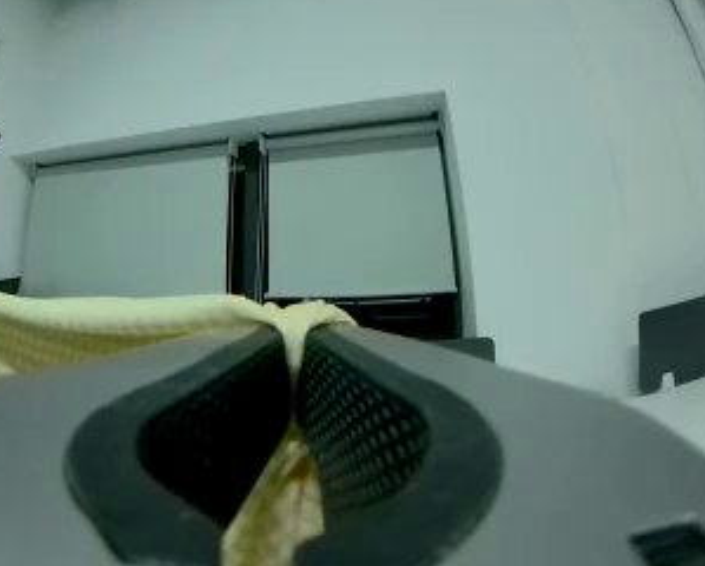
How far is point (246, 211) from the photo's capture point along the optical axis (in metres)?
1.36

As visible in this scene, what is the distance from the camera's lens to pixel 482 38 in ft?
3.31

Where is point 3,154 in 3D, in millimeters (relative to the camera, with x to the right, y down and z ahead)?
(-1794, -496, 1255)

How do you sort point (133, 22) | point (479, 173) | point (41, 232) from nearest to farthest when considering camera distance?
point (479, 173)
point (133, 22)
point (41, 232)

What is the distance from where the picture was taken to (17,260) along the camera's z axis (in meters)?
1.45

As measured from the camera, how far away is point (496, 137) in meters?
1.03

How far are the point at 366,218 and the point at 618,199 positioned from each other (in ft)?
2.74

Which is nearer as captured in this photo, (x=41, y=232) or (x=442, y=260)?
(x=442, y=260)

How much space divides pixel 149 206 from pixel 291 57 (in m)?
0.86

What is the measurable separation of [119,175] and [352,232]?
1.09 meters

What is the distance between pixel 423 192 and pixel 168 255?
1.02 m

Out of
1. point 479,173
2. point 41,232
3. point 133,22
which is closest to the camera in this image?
point 479,173

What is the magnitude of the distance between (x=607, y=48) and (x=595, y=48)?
0.162 feet

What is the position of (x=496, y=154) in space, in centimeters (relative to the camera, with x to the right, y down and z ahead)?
(45.7, -36.9, 103.4)

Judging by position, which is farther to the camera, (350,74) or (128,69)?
(128,69)

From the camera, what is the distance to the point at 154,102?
3.894 ft

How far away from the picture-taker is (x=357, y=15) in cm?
105.8

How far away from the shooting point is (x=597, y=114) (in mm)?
982

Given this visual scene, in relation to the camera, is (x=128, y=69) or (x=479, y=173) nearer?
(x=479, y=173)

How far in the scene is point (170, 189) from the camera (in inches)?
52.27

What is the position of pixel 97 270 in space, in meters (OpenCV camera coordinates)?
(-1.112, 0.017, 1.391)

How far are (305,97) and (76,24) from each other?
1.55 meters

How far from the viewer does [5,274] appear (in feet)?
4.57
